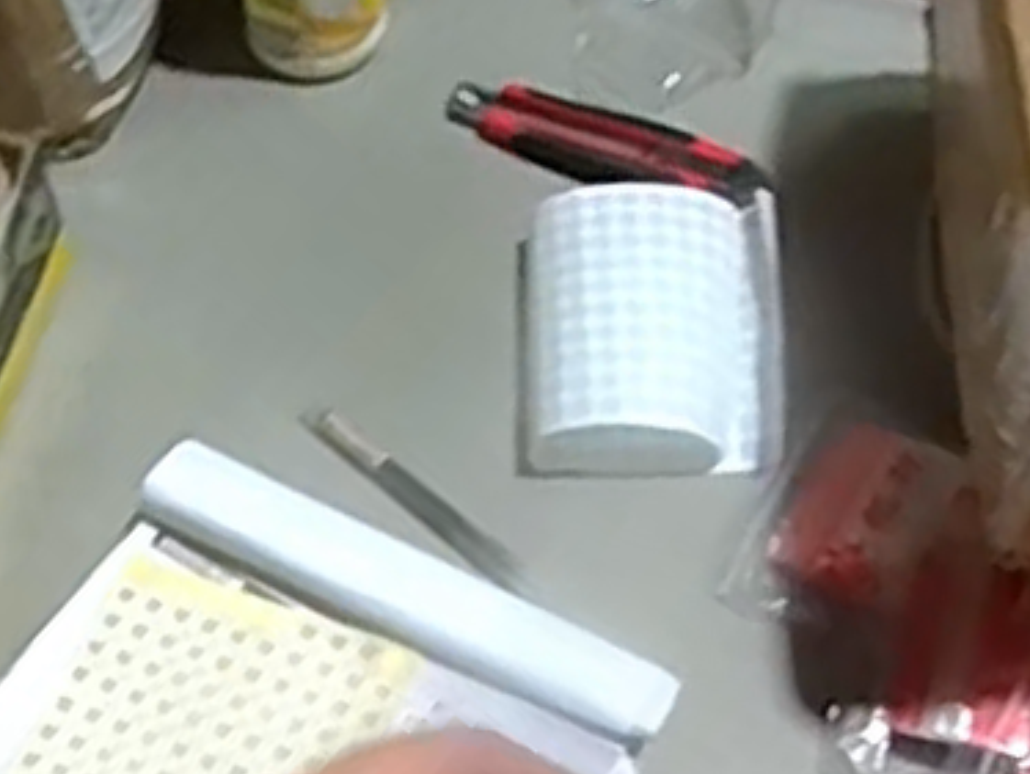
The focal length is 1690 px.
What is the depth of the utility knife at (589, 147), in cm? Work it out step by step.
Edges: (445, 105), (770, 195)
True size across the view ~ 15.5 cm
Size in the image = sqrt((770 - 445)**2 + (195 - 105)**2) = 337 px
Depth = focal length * true size / size in the image = 1690 * 15.5 / 337 = 77.7 cm
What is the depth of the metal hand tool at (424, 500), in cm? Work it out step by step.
Edges: (314, 413), (518, 584)
True size across the view ~ 10.7 cm
Size in the image = sqrt((518 - 314)**2 + (584 - 413)**2) = 266 px
Depth = focal length * true size / size in the image = 1690 * 10.7 / 266 = 68.0 cm
